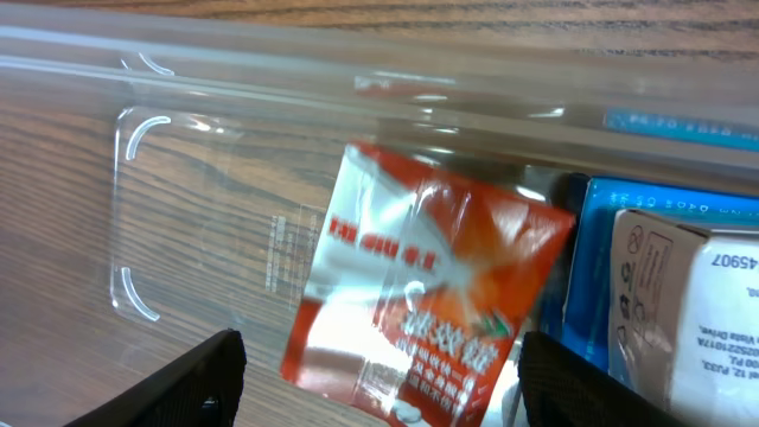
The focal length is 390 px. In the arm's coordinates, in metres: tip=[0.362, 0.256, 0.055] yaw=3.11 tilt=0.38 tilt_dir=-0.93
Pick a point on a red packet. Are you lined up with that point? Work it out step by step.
Red packet: pixel (439, 249)
Where the gripper would land: (392, 319)
Offset right in the image ≈ 0.012 m
Offset up in the image ≈ 0.021 m
Image right, in the arm's axes = (cos(yaw), sin(yaw)) = (cos(3.11), sin(3.11)) = (-1.000, 0.032)
Image up, in the arm's axes = (-sin(yaw), cos(yaw)) = (-0.032, -1.000)
Move = offset right × image right + offset up × image up = 0.012 × (-1.000, 0.032) + 0.021 × (-0.032, -1.000) = (-0.013, -0.021) m
New position = tip + move = (0.362, 0.256) + (-0.013, -0.021) = (0.349, 0.235) m
Distance to move = √((-0.013)² + (-0.021)²) = 0.025 m
Lined up (within 0.02 m)? 0.025 ≥ 0.02, so no
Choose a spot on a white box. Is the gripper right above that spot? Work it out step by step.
White box: pixel (683, 316)
Where the gripper would land: (392, 319)
Offset right in the image ≈ 0.058 m
Offset up in the image ≈ 0.021 m
Image right, in the arm's axes = (cos(yaw), sin(yaw)) = (cos(3.11), sin(3.11)) = (-1.000, 0.032)
Image up, in the arm's axes = (-sin(yaw), cos(yaw)) = (-0.032, -1.000)
Move = offset right × image right + offset up × image up = 0.058 × (-1.000, 0.032) + 0.021 × (-0.032, -1.000) = (-0.059, -0.019) m
New position = tip + move = (0.362, 0.256) + (-0.059, -0.019) = (0.303, 0.237) m
Distance to move = √((-0.059)² + (-0.019)²) = 0.062 m
Lined up (within 0.02 m)? 0.062 ≥ 0.02, so no
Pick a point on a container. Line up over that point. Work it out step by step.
Container: pixel (180, 120)
Where the gripper would land: (392, 319)
Offset right in the image ≈ -0.110 m
Offset up in the image ≈ 0.065 m
Image right, in the arm's axes = (cos(yaw), sin(yaw)) = (cos(3.11), sin(3.11)) = (-1.000, 0.032)
Image up, in the arm's axes = (-sin(yaw), cos(yaw)) = (-0.032, -1.000)
Move = offset right × image right + offset up × image up = -0.110 × (-1.000, 0.032) + 0.065 × (-0.032, -1.000) = (0.108, -0.069) m
New position = tip + move = (0.362, 0.256) + (0.108, -0.069) = (0.470, 0.187) m
Distance to move = √(0.108² + (-0.069)²) = 0.128 m
Lined up to begin with (within 0.02 m)? 0.128 ≥ 0.02, so no
